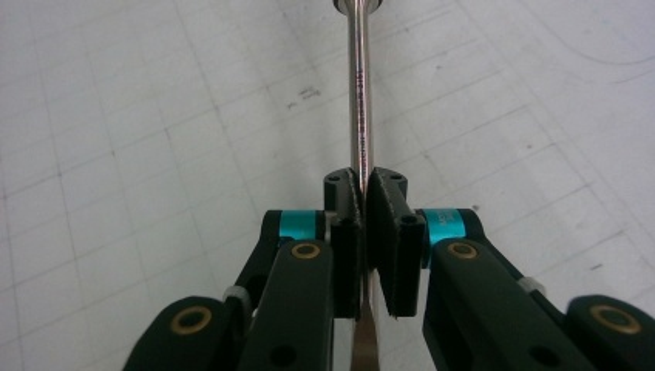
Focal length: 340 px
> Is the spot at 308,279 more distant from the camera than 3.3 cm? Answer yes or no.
yes
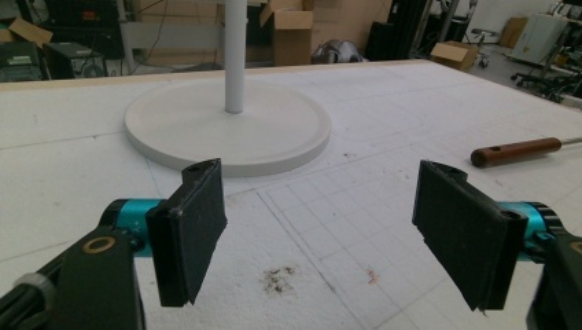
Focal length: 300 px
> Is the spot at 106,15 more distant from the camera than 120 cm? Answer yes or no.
yes
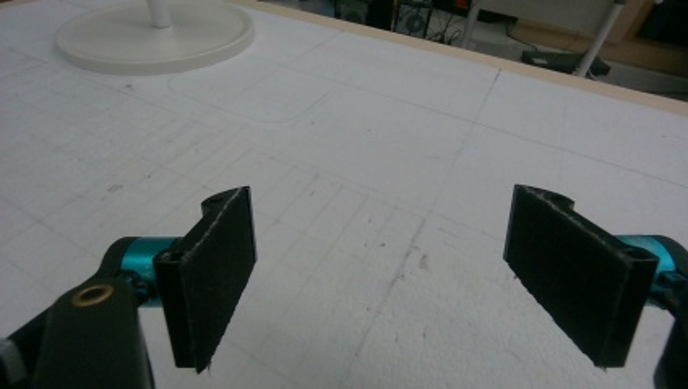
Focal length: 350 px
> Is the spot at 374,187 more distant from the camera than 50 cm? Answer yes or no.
no
